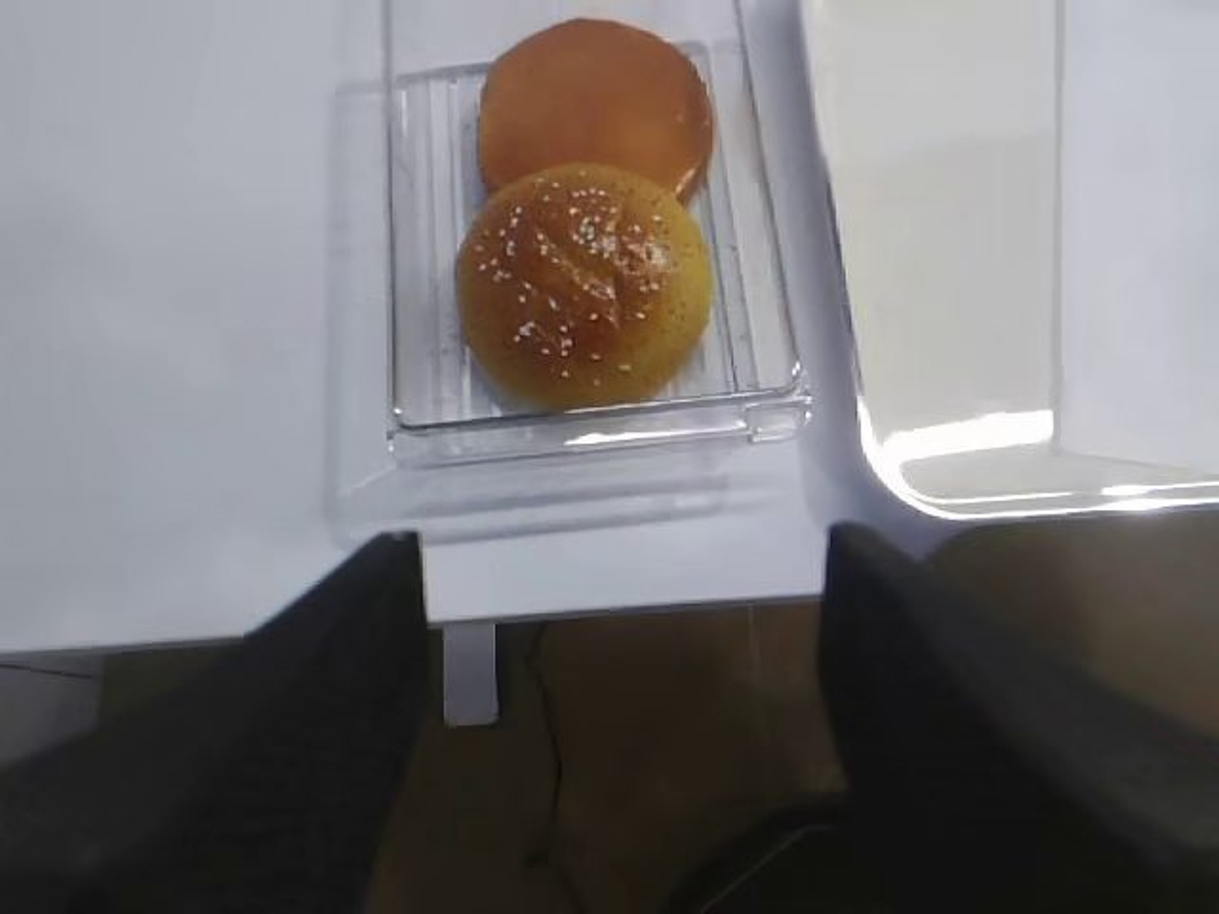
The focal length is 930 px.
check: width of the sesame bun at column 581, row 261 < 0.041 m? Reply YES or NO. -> NO.
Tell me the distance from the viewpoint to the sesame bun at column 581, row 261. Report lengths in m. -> 0.315
